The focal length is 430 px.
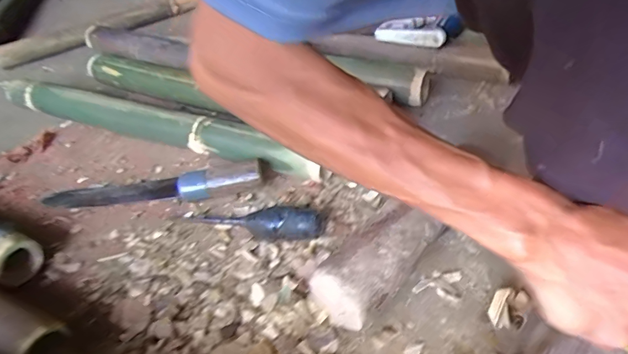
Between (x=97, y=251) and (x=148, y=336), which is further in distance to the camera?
(x=97, y=251)

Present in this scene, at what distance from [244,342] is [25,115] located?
81.7 cm

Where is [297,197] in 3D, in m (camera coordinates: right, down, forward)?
(-0.021, 0.026, 0.552)

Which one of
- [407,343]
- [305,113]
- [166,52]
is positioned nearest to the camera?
[305,113]

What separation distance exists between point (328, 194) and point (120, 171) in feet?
1.021

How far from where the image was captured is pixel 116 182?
0.616 metres

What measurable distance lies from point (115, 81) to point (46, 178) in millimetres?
256

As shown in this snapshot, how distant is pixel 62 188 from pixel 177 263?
0.258 metres

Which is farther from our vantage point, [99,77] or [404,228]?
[99,77]

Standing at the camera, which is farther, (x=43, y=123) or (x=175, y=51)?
(x=43, y=123)

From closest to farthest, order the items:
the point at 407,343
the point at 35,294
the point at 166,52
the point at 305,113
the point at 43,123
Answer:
the point at 305,113
the point at 407,343
the point at 35,294
the point at 166,52
the point at 43,123

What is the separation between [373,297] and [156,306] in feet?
0.741

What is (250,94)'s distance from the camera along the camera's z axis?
26.1cm

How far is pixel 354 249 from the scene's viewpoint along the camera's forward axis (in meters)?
0.406

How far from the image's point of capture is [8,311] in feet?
1.288

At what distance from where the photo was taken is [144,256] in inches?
19.72

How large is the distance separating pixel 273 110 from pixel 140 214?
0.369 m

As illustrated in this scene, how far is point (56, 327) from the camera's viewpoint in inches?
15.10

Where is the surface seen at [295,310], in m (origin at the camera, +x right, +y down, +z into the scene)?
(-0.018, 0.131, 0.425)

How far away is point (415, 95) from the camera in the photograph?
0.665 metres

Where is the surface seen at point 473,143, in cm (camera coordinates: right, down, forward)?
(23.5, -4.9, 63.9)

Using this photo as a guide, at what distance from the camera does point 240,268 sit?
477 mm

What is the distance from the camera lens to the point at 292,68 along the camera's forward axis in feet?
0.838
